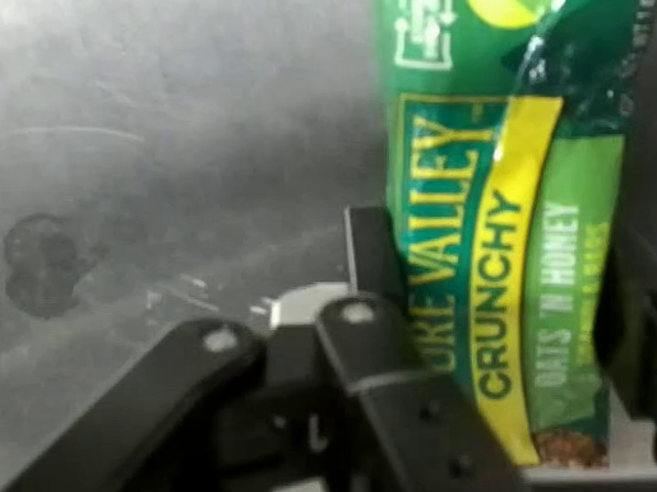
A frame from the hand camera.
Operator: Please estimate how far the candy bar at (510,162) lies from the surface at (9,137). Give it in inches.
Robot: 4.3 inches
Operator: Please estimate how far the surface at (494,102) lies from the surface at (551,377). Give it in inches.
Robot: 1.8 inches
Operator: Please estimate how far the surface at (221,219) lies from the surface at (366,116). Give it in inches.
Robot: 1.5 inches
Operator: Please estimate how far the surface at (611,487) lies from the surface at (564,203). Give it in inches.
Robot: 2.2 inches
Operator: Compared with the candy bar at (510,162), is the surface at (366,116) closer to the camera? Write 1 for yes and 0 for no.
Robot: 0
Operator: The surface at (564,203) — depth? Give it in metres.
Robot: 0.140 metres
